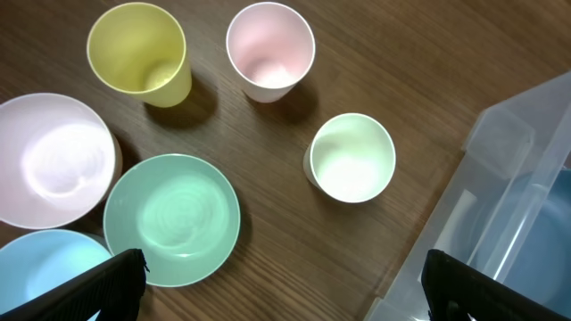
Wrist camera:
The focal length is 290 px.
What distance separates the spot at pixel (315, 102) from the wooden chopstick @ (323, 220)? I can't tell, because I don't see any wooden chopstick.
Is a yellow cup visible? yes
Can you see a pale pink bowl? yes
